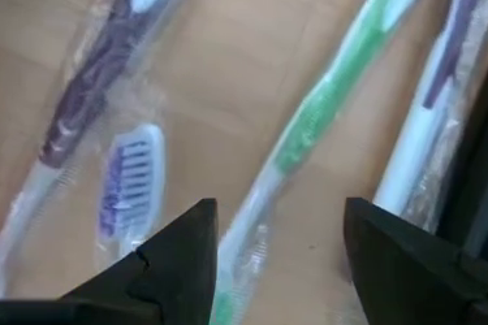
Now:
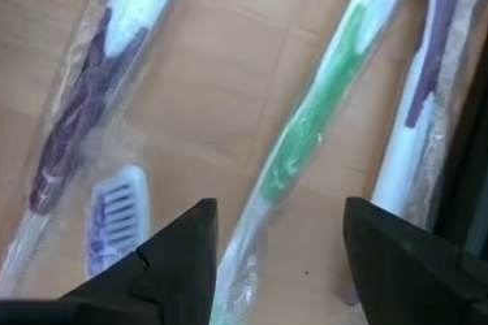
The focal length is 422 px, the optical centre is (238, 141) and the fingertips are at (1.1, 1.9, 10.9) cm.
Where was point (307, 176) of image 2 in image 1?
[320, 151]
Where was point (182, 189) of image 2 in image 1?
[198, 153]
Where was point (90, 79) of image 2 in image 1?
[115, 31]
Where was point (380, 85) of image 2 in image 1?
[400, 65]
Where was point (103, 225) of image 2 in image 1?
[119, 179]
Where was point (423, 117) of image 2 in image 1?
[440, 101]
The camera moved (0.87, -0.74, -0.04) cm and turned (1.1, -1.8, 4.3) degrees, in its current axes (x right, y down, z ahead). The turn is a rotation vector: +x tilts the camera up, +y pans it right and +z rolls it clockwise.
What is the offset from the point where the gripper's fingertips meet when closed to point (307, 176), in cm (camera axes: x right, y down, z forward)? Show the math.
In image 1: (320, 151)
Lens distortion: small
Without the rotation = (320, 151) rotated by (-1.1, 1.8, -4.3) degrees = (335, 152)
Shift in x = 335 - 307 = 28 px
Pixels from centre = 335 - 238 = 97 px
Depth = (focal length · move right - pixels from centre · move ahead) / shift = (422 · 0.87 - 97 · (-0.04)) / 28 = (367.14 - (-3.88)) / 28 = 371.02 / 28 = 13.3 cm
Right of the camera = (x - centre x) · depth / focal length = (307 - 238) · 13.3 / 422 = 2.2 cm
Down from the camera = (y - centre y) · depth / focal length = (176 - 141) · 13.3 / 422 = 1.1 cm
Offset = (right, down, depth) - fingertips = (2.2, 1.1, 13.3) - (1.1, 1.9, 10.9) = (1.1, -0.8, 2.4) cm
Between the fingers? no
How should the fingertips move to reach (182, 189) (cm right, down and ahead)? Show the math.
In image 1: (198, 153)
Lens distortion: small
Without the rotation = (198, 153) rotated by (-1.1, 1.8, -4.3) degrees = (213, 164)
Shift in x = 213 - 182 = 31 px
Pixels from centre = 213 - 238 = -25 px
Depth = (focal length · move right - pixels from centre · move ahead) / shift = (422 · 0.87 - (-25) · (-0.04)) / 31 = (367.14 - 1) / 31 = 366.14 / 31 = 11.8 cm
Right of the camera = (x - centre x) · depth / focal length = (182 - 238) · 11.8 / 422 = -1.6 cm
Down from the camera = (y - centre y) · depth / focal length = (189 - 141) · 11.8 / 422 = 1.3 cm
Offset = (right, down, depth) - fingertips = (-1.6, 1.3, 11.8) - (1.1, 1.9, 10.9) = (-2.7, -0.6, 0.9) cm
Between the fingers? maybe
